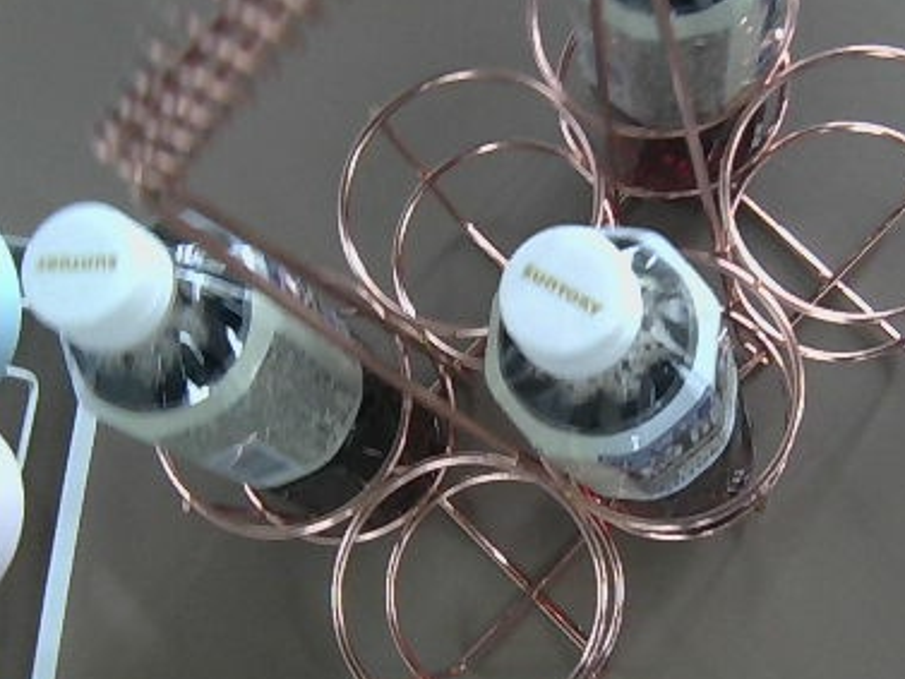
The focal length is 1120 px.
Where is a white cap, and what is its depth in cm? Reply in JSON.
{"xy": [572, 303], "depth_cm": 25.2}
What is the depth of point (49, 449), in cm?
48.5
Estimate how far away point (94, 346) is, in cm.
28.0
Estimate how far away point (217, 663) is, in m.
0.468
